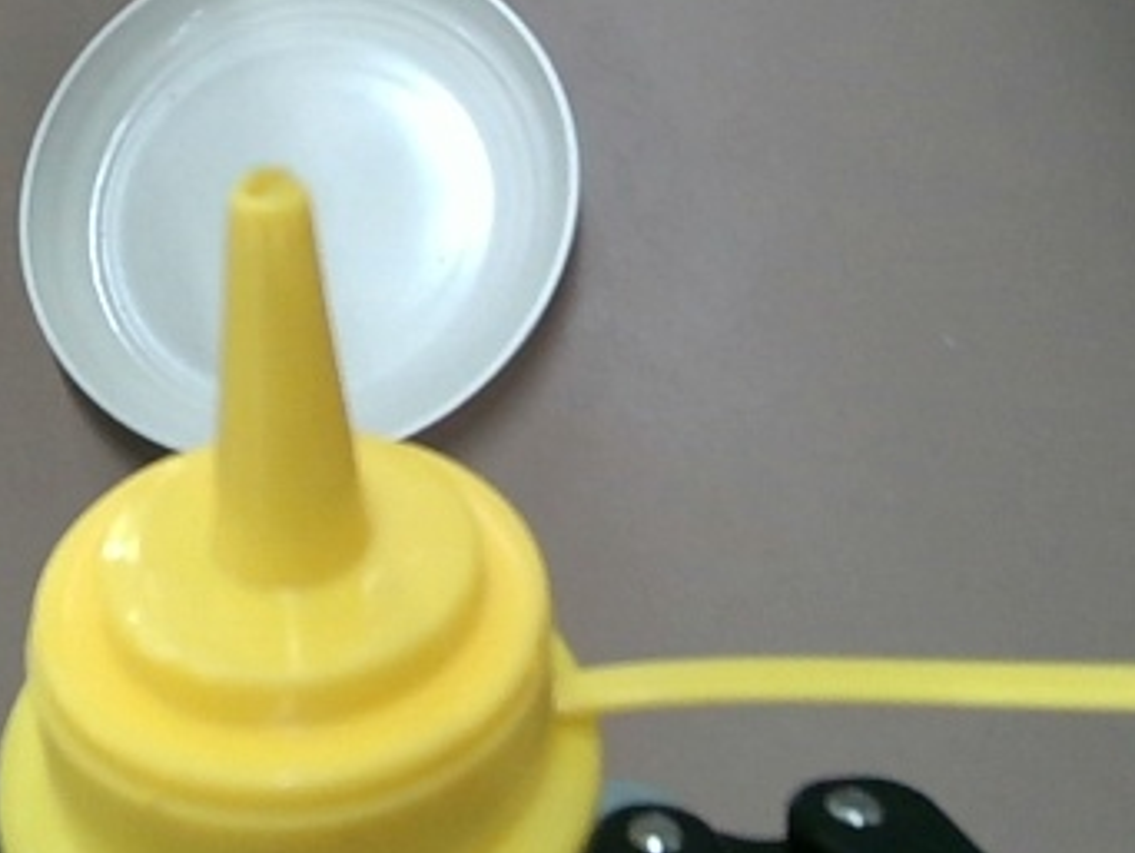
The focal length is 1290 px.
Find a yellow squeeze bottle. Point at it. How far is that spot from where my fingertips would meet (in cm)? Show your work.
Where the fingertips would meet: at (342, 723), depth ≈ 16.4 cm
Yellow squeeze bottle: at (297, 781), depth ≈ 8.6 cm
Forward = object depth - fingertip depth = 8.6 - 16.4 = -7.8 cm
Right of the fingertips ≈ 0.2 cm
Down from the fingertips ≈ -2.5 cm
Distance = sqrt(forward^2 + right^2 + down^2) = sqrt((-7.8)^2 + 0.2^2 + (-2.5)^2) = 8.2 cm
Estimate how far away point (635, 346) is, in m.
0.437
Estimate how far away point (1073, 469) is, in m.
0.404
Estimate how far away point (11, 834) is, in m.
0.100
